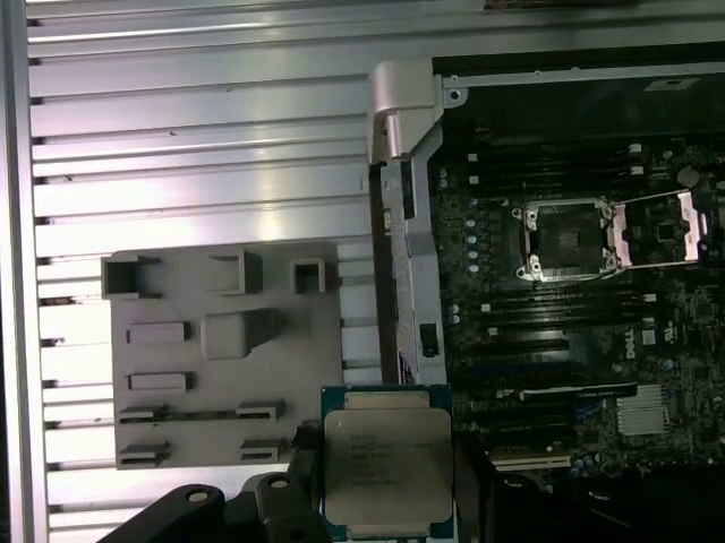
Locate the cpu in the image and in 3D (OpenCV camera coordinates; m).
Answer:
(387, 470), at (0.008, 0.062, 0.144)

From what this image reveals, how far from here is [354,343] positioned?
429 millimetres

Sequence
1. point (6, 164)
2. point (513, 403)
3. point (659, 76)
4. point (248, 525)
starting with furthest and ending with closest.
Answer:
point (6, 164)
point (513, 403)
point (659, 76)
point (248, 525)

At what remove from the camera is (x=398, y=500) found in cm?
14.4

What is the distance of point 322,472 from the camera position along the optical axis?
14.3cm

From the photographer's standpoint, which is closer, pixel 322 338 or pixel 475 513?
pixel 475 513

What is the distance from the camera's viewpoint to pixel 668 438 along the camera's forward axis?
0.408 meters

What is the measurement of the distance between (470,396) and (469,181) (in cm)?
19.8

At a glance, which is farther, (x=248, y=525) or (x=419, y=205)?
(x=419, y=205)

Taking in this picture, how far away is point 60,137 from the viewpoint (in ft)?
1.438

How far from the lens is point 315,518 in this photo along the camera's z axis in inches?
3.60

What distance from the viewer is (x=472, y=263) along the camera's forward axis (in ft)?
1.355

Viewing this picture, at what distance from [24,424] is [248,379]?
0.734 feet

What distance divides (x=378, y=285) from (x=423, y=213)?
0.478 feet

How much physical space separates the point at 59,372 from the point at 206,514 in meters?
0.424

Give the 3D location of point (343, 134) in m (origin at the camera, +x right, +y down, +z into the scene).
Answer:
(-0.018, -0.139, 0.436)

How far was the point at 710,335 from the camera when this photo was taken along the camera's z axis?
41.1 centimetres

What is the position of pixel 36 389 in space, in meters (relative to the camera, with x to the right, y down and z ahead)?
(-0.315, 0.109, 0.428)
